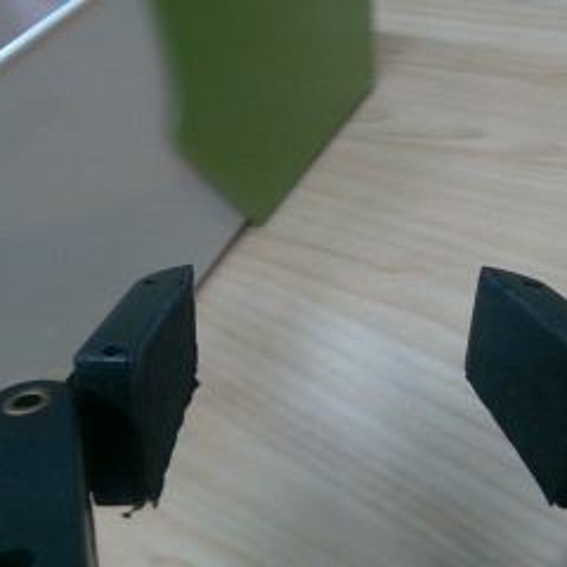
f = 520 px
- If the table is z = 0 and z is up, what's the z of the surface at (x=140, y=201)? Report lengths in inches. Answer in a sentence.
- It's 2 in up.
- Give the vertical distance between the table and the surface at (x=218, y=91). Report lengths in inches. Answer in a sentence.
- It's 3 in up.
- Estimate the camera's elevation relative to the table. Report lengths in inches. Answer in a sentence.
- The camera is at 6 in.
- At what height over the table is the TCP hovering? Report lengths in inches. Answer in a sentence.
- The drop is 3 in.
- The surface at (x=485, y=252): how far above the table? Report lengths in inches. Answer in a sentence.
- It's 0 in up.
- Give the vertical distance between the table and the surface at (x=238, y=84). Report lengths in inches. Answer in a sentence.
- It's 3 in up.
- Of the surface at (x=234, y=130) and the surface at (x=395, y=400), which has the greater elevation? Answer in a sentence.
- It's the surface at (x=234, y=130).
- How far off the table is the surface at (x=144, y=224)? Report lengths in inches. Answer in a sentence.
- It's 2 in up.
